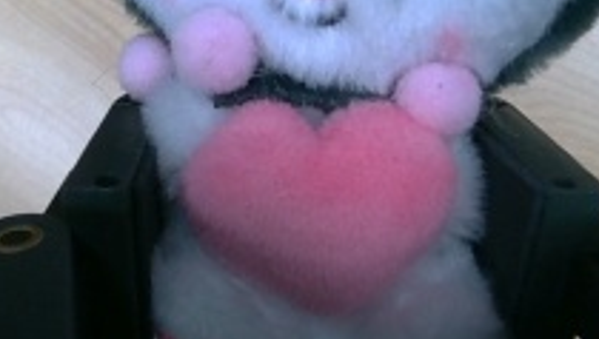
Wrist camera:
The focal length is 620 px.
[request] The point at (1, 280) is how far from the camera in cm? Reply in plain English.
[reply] 6.0 cm from the camera.
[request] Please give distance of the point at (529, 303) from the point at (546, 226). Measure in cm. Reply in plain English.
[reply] They're about 1.0 cm apart.
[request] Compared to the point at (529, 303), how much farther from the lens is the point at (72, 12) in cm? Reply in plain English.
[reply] 21.7 cm behind.
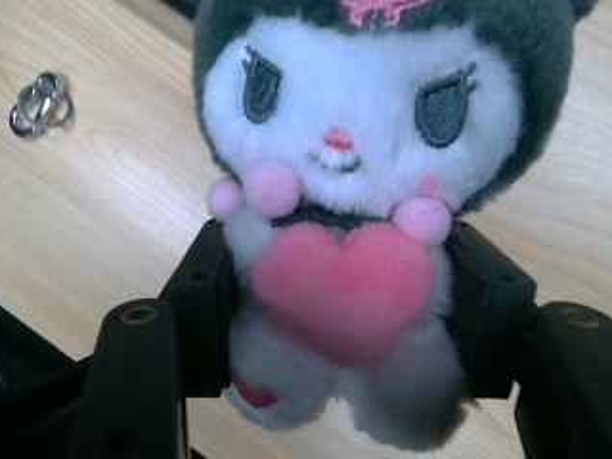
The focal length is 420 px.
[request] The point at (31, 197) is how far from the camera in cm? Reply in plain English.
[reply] 27.4 cm from the camera.
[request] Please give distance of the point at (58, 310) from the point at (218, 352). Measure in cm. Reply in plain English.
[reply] They're about 25.3 cm apart.
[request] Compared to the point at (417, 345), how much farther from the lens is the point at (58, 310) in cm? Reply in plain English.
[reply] 19.9 cm behind.
